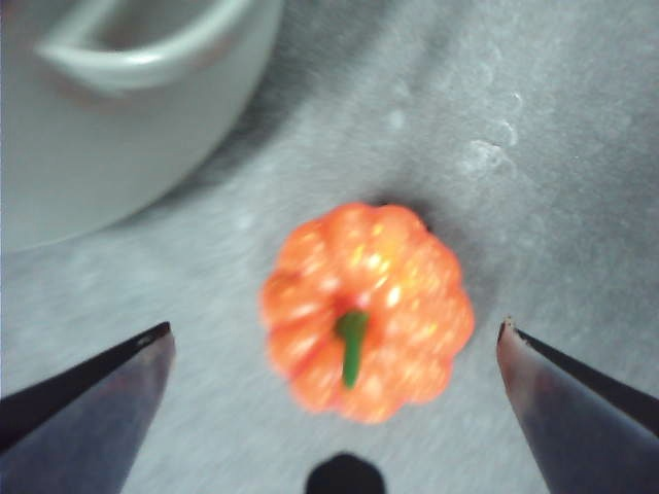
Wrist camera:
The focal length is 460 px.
In camera coordinates, the spot at 567,217 has a depth of 211 mm.
The pumpkin @ 368,310 appears at a camera distance of 166 mm.
The spot at 102,327 is at a depth of 225 mm.
Taking depth into account, the pumpkin @ 368,310 and the spot at 567,217 are 110 mm apart.
The z-distance from the camera to the spot at 194,221 is 227 mm.
Of the spot at 496,434 and the spot at 381,315, the camera is farther from the spot at 496,434.
The straight-line distance between the spot at 247,43 and the spot at 381,315 is 117 mm.
The straight-line distance between the spot at 496,434 and the spot at 102,327 is 190 mm.
